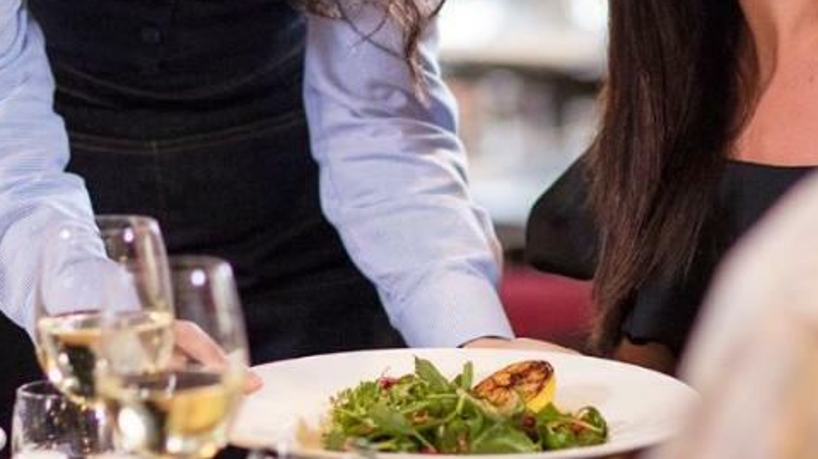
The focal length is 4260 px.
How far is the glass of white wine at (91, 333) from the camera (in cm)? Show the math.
Edges: (161, 228), (62, 396)
Physical size ≈ 9.5 cm
Size in pixels = √((161 - 62)² + (396 - 228)²) = 195 px
Distance from the camera = focal length · physical size / size in pixels = 4260 · 9.5 / 195 = 207.5 cm
